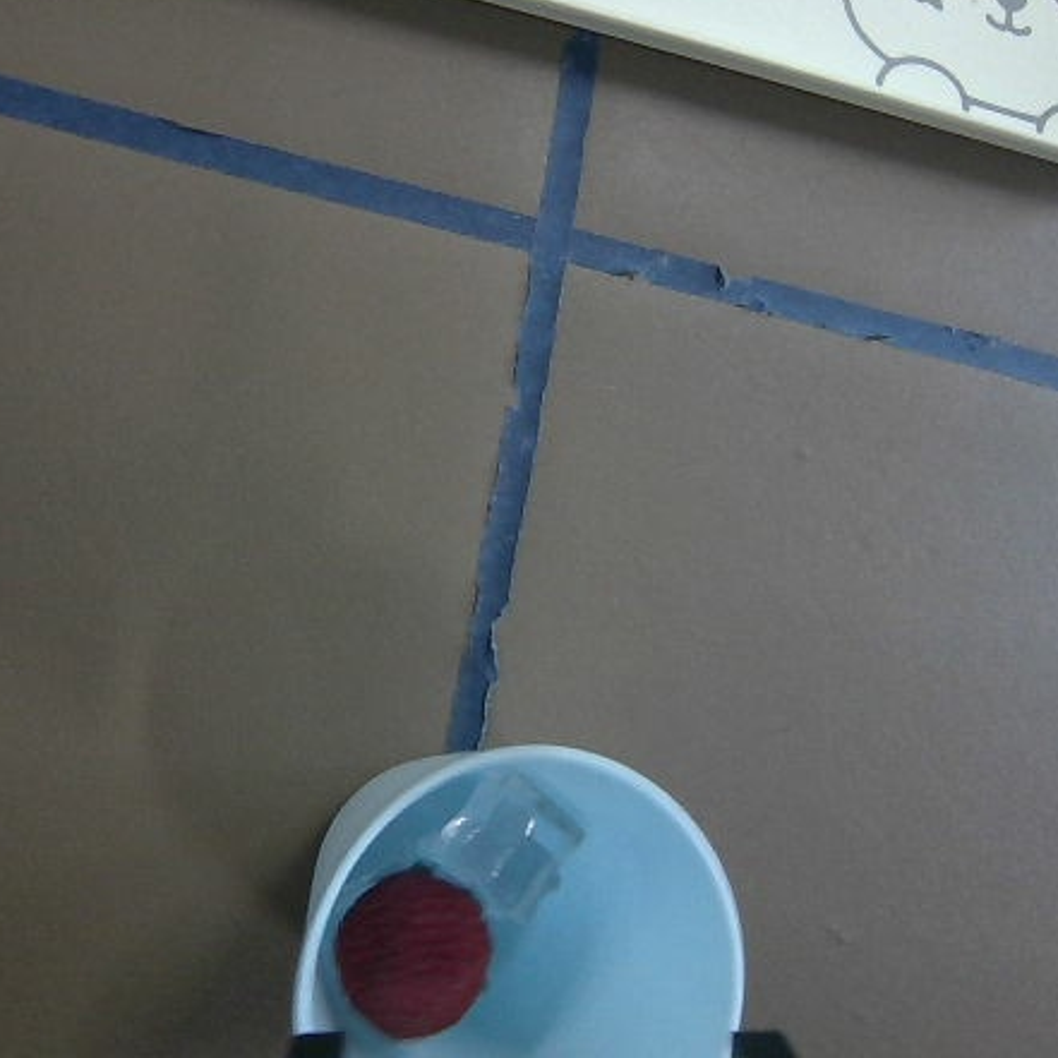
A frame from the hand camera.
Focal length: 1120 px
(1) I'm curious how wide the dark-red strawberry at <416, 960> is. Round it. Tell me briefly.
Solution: It's about 3cm across.
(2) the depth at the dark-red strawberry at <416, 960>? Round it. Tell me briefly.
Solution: I'd say 22cm.
